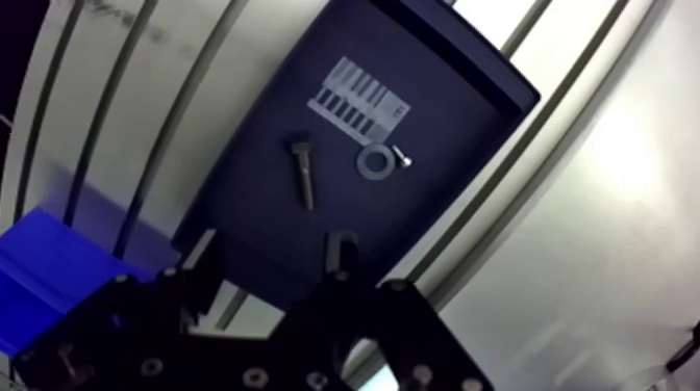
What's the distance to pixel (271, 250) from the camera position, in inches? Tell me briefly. The range from the camera to pixel (271, 250) is 10.5 in.
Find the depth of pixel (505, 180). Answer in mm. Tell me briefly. Pixel (505, 180) sits 263 mm from the camera.
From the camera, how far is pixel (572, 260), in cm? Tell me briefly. From where the picture was taken, pixel (572, 260) is about 28.3 cm away.
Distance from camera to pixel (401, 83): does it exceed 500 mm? No
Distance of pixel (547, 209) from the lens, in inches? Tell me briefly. The estimated depth of pixel (547, 209) from the camera is 10.2 in.
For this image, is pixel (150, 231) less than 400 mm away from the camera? Yes
